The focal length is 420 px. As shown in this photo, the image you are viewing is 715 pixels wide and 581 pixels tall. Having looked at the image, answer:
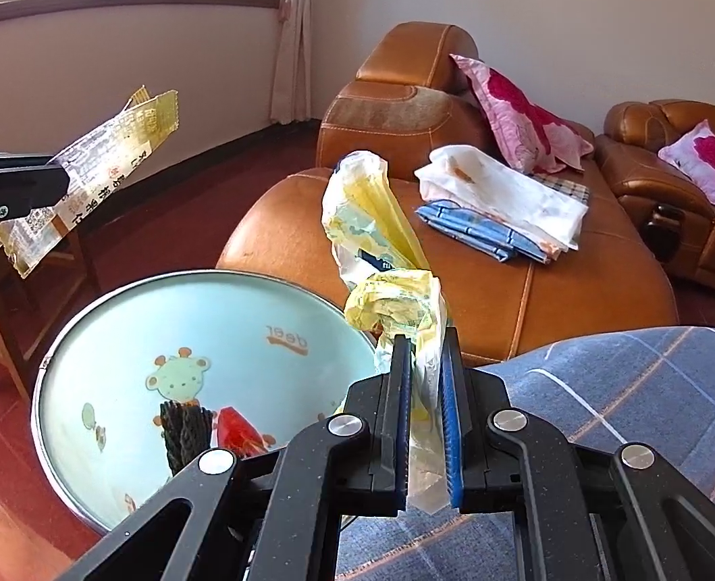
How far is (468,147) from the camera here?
1.020m

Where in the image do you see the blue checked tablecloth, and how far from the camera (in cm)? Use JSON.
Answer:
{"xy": [661, 405], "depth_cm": 20.4}

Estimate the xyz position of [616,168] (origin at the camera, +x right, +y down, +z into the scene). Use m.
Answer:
(1.125, -0.515, 1.510)

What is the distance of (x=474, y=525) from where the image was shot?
0.150 metres

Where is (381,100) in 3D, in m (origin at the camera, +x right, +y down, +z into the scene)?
(0.057, -0.533, 1.090)

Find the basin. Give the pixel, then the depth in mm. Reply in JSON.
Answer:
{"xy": [87, 330], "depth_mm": 243}

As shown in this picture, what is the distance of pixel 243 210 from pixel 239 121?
0.742m

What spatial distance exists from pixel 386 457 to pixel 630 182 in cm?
173.5

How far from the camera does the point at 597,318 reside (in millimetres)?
688

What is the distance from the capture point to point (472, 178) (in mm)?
915

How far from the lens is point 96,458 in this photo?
9.20 inches

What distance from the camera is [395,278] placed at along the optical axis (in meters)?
0.135

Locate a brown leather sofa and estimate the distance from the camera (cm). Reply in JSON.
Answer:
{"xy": [492, 269], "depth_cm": 77.1}

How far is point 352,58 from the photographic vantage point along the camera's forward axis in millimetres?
2334

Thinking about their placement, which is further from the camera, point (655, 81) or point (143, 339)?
point (655, 81)

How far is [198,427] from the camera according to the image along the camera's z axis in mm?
328

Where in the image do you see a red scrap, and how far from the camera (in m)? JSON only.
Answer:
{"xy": [239, 432], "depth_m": 0.360}

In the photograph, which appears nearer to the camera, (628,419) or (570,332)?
(628,419)

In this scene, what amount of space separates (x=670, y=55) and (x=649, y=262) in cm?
189.2

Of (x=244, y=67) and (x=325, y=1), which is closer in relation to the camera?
(x=244, y=67)

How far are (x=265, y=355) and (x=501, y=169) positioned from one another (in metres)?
0.915
